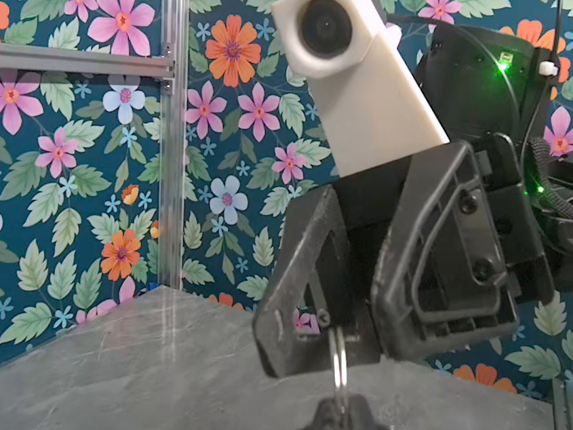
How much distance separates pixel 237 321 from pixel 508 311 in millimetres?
685

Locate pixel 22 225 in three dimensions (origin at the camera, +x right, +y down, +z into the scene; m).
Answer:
(-0.376, 0.008, 0.726)

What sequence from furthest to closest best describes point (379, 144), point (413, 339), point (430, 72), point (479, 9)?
point (479, 9) > point (430, 72) > point (379, 144) > point (413, 339)

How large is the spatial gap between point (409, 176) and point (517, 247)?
0.190ft

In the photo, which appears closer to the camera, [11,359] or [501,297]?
[501,297]

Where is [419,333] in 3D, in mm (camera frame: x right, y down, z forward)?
(39, 31, 131)

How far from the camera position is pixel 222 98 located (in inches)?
34.40

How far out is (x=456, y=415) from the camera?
0.604 metres

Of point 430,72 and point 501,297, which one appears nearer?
point 501,297

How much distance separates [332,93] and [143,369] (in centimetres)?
60.2

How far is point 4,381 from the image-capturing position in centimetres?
67.0

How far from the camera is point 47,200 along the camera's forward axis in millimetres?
752

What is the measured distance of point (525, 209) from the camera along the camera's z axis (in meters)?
0.177

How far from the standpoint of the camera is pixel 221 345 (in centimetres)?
75.0

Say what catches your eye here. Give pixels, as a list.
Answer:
- small split ring (339, 358)

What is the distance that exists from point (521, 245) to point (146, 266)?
2.823 feet

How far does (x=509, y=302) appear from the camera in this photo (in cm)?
16.8

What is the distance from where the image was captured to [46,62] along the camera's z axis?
2.197ft
